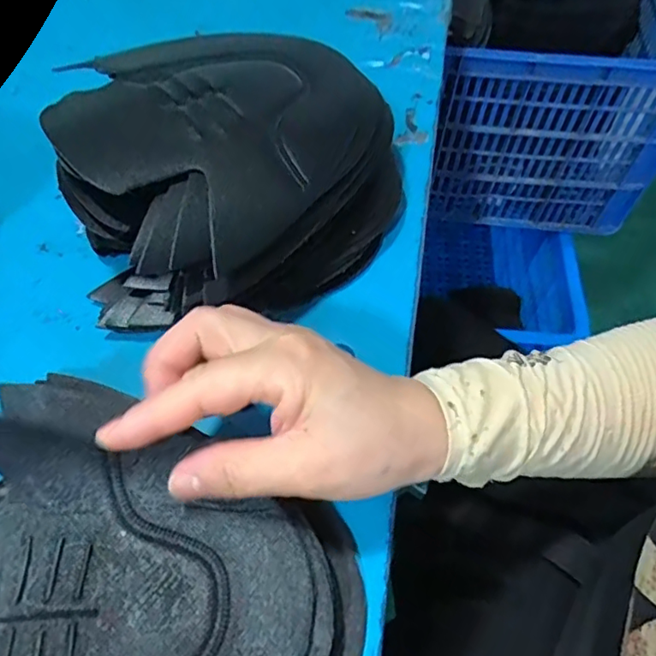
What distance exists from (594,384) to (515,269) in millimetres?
957

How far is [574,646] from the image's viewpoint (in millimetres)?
277

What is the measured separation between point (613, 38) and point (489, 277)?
63.5 centimetres

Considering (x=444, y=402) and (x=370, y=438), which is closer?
(x=370, y=438)

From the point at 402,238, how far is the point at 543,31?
535 mm

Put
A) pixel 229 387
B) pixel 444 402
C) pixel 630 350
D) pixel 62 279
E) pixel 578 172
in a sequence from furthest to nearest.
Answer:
pixel 578 172, pixel 62 279, pixel 630 350, pixel 444 402, pixel 229 387

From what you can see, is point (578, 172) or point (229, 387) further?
point (578, 172)

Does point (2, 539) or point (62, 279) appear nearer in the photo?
point (2, 539)

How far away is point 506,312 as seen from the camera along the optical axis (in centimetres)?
110.3

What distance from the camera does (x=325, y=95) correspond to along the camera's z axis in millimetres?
340

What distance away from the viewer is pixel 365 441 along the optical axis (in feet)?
0.72

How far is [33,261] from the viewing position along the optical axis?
36.3cm

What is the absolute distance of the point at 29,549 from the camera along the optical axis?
0.768 ft

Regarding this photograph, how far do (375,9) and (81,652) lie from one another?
21.82 inches

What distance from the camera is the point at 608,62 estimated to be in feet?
2.24

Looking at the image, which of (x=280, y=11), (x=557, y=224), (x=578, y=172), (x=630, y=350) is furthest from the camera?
(x=557, y=224)

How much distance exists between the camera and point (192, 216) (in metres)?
0.28

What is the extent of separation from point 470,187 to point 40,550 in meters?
0.81

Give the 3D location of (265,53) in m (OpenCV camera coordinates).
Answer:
(-0.040, -0.173, 0.352)

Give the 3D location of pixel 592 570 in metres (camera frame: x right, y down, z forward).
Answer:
(0.146, 0.134, 0.309)

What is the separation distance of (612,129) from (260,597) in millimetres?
803

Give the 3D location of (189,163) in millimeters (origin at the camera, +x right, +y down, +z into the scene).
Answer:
(-73, -87, 294)

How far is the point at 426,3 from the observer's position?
54.4 cm
